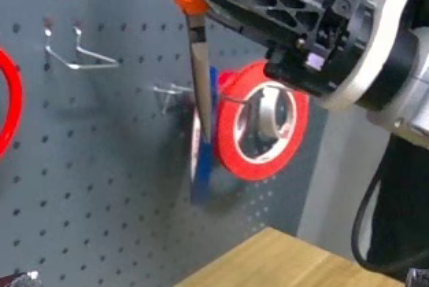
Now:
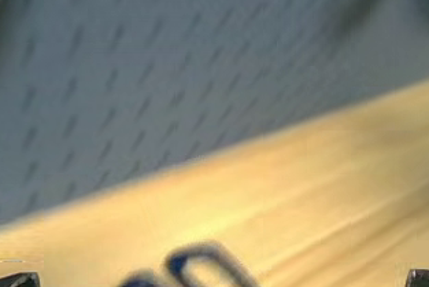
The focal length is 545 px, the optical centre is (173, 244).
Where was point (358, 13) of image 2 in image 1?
[162, 222]
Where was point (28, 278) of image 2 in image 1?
on the gripper
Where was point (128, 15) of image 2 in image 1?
out of view
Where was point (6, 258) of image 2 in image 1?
out of view
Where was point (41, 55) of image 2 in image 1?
out of view
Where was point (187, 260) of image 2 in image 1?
out of view
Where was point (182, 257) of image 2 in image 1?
out of view
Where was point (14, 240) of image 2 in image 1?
out of view
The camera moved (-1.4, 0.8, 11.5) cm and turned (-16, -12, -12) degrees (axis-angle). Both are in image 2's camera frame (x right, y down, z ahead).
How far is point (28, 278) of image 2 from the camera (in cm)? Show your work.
In image 1: it moves with the camera, so can't triangulate
Estimated depth ≈ 10.0 cm
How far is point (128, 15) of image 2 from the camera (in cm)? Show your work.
In image 1: out of view, so can't triangulate
Estimated depth ≈ 26.3 cm
